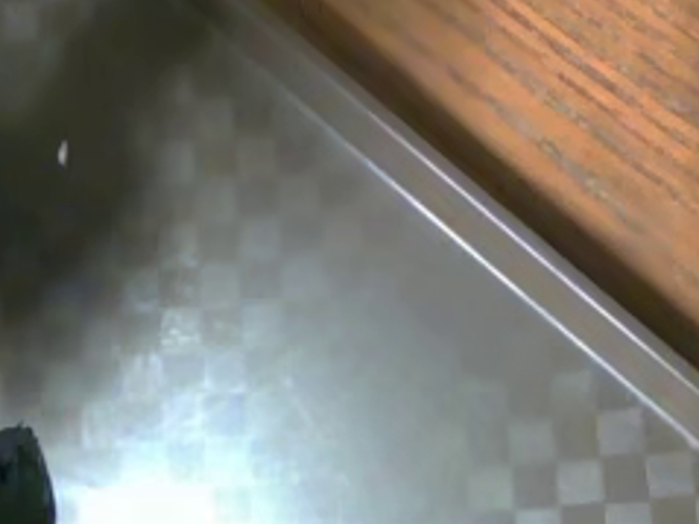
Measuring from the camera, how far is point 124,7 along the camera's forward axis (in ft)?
0.99

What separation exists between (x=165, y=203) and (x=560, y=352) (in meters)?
0.12

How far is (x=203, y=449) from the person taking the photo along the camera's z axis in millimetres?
289

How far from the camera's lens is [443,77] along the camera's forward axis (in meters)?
0.28

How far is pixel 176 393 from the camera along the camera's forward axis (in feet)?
0.95

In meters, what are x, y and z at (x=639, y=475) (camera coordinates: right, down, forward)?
(0.081, 0.059, 0.262)

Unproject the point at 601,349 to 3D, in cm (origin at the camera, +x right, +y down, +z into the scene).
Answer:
(7.1, 2.5, 26.5)

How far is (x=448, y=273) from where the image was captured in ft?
0.91

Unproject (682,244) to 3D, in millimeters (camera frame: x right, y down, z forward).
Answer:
(96, -5, 265)

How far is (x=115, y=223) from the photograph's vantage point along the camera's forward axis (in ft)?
0.98

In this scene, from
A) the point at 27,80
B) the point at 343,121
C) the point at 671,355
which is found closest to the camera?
the point at 671,355

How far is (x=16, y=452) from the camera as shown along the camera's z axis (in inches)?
3.82

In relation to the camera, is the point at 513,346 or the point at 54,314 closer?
the point at 513,346

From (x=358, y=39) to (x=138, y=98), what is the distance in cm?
7.0

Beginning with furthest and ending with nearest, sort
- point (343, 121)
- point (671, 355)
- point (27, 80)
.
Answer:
1. point (27, 80)
2. point (343, 121)
3. point (671, 355)

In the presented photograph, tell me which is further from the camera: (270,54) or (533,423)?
(270,54)

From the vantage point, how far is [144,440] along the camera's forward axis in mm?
292

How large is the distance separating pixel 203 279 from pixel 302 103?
0.06m

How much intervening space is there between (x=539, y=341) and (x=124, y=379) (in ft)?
0.40

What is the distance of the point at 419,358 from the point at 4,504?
0.626 ft

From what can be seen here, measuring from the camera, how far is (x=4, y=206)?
12.04 inches

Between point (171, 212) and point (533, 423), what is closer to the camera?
point (533, 423)

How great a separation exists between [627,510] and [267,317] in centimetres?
11.6
